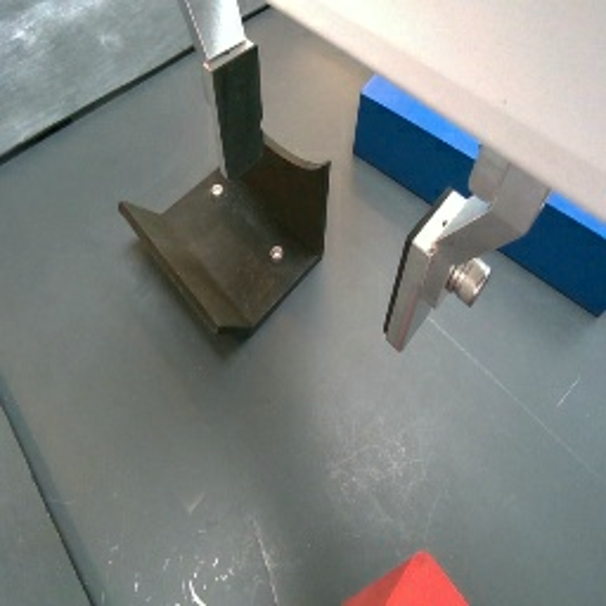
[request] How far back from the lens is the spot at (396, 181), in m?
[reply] 0.343
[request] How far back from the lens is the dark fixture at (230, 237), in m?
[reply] 0.304
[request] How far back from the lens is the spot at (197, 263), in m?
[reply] 0.288
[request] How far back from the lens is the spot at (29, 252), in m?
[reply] 0.306
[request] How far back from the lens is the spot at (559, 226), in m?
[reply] 0.266
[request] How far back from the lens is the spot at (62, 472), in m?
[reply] 0.231
